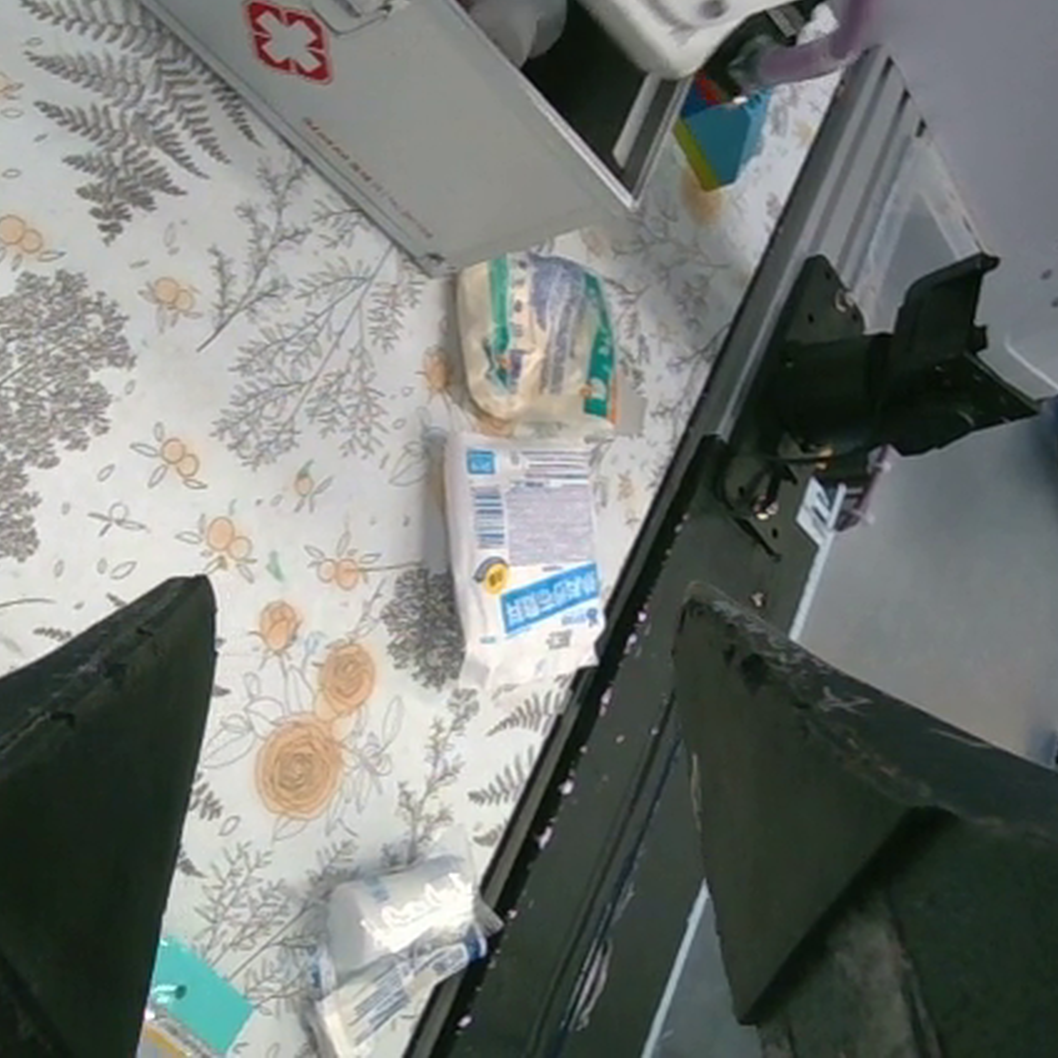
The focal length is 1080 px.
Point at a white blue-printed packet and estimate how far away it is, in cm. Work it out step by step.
Position in the image: (515, 482)
Endpoints: (515, 443), (535, 679)
Size in the image = √((535 - 515)² + (679 - 443)²) = 237 px
Real size ≈ 10.8 cm
Distance = focal length · real size / size in the image = 1080 · 10.8 / 237 = 49.2 cm
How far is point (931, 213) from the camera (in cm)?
82.5
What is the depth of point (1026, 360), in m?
0.523
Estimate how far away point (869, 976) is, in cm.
7.9
